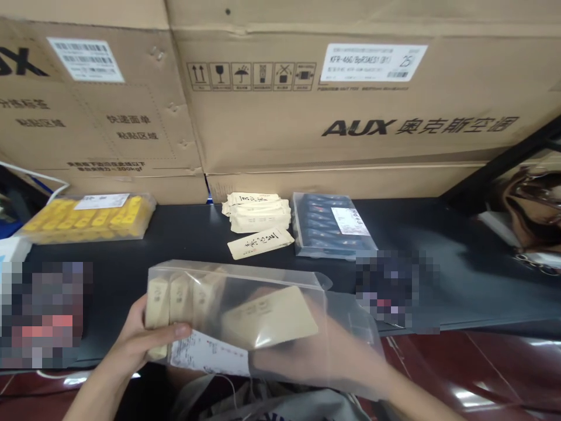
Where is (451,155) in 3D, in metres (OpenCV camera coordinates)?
(0.392, -0.169, 0.502)

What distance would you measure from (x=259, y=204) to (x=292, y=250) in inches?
6.26

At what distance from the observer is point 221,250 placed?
1.239 feet

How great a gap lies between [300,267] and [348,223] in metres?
0.16

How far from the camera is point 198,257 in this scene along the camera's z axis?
35.5cm

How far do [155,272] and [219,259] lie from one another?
15.8 cm

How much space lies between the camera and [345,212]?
0.45 meters

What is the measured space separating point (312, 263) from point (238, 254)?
0.493 feet

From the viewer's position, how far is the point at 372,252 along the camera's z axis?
1.297 ft

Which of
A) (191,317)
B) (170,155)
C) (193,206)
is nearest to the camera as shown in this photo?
(191,317)

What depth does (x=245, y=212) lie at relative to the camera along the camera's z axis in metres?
0.41

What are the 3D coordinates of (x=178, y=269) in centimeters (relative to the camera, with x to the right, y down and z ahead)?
(-12.9, 9.9, 21.5)

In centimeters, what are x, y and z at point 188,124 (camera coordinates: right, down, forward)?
(-16.1, -19.8, 30.1)

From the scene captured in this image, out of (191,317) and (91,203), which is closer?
(191,317)

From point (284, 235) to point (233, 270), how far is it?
175 mm

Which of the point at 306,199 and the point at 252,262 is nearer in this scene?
the point at 252,262

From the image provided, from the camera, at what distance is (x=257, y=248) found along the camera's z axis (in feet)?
1.26

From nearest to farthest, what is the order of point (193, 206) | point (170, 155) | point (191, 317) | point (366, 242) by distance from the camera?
point (191, 317) → point (170, 155) → point (366, 242) → point (193, 206)

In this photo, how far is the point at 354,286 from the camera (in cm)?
37.7

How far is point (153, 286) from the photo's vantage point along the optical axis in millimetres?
208

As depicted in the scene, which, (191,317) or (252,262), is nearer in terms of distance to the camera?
(191,317)

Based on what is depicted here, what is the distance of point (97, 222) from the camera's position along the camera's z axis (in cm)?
32.7

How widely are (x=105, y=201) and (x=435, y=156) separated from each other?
77.9 centimetres
